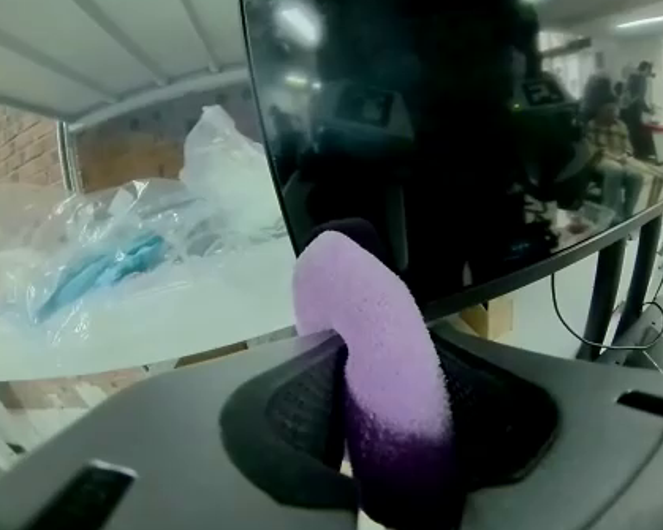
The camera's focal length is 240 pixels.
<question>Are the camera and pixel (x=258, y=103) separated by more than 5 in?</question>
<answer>no</answer>
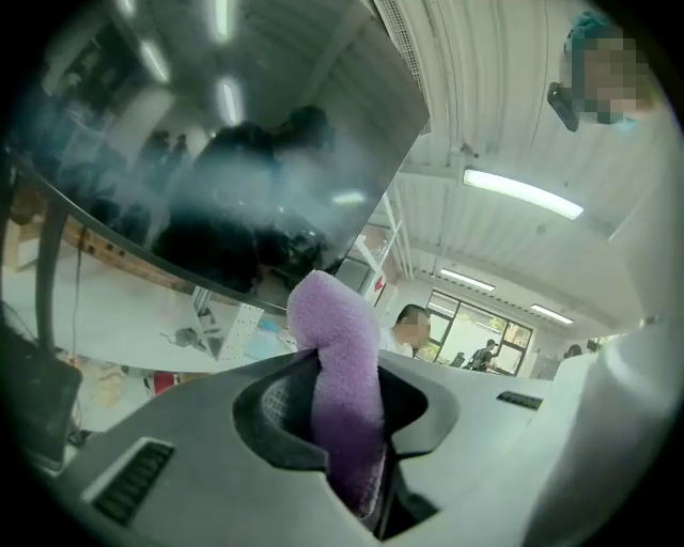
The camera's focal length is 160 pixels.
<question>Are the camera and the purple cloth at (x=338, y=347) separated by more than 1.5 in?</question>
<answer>yes</answer>
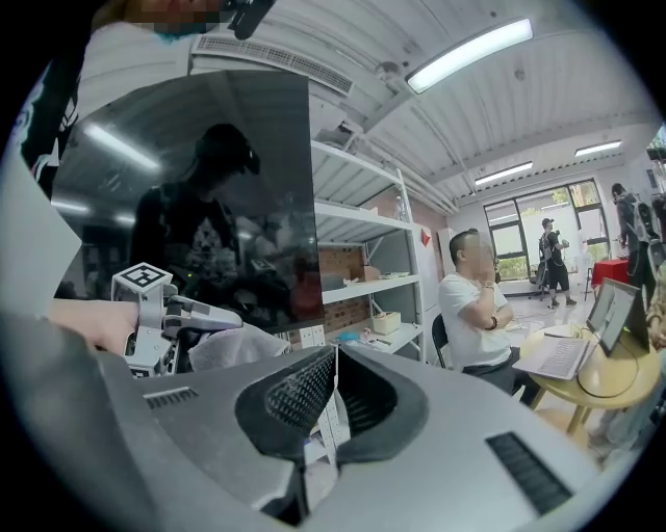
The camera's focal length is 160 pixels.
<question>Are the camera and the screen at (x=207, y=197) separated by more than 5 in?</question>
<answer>yes</answer>
